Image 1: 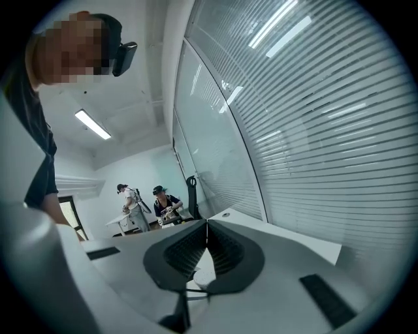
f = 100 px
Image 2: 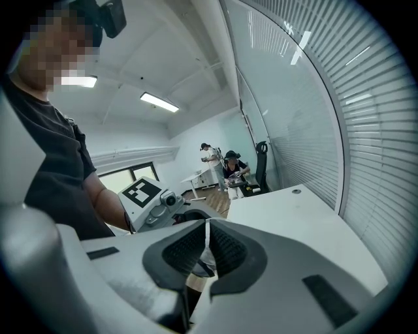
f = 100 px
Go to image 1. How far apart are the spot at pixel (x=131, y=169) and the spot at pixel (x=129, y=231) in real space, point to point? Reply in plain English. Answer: Best guess: 2.00 meters.
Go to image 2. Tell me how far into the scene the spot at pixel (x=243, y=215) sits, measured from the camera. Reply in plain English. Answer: About 0.59 meters from the camera.
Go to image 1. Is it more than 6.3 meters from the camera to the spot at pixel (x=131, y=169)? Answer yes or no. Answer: no
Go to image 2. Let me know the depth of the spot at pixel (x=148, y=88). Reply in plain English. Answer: The camera is 1.70 meters from the spot at pixel (x=148, y=88).
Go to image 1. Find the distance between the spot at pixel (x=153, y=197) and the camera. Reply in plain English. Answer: Approximately 2.81 meters.
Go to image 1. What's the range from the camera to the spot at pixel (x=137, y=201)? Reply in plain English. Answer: Estimated at 2.09 meters.
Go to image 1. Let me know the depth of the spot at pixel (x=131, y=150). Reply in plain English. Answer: I'd say 2.73 meters.
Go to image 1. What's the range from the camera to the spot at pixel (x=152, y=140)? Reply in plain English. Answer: Its depth is about 3.01 meters.
